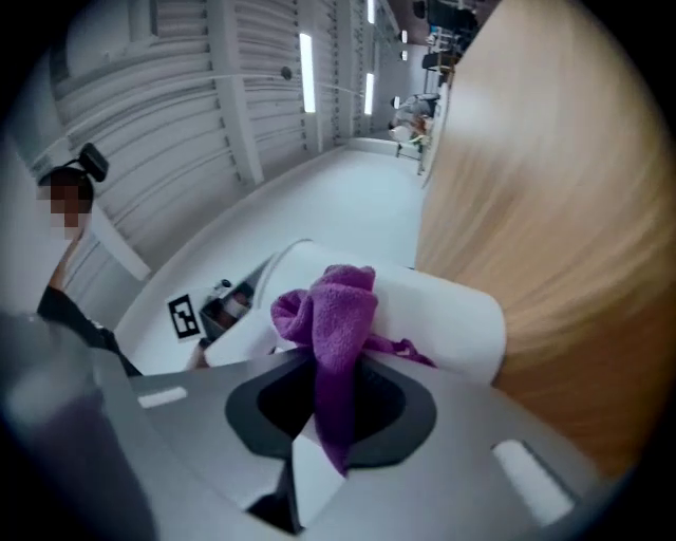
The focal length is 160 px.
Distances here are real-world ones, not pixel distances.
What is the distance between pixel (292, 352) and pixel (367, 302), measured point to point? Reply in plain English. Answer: approx 5.3 cm
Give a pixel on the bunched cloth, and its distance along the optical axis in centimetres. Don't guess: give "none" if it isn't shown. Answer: (338, 308), 8.8 cm
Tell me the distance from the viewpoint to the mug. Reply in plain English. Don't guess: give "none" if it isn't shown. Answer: none
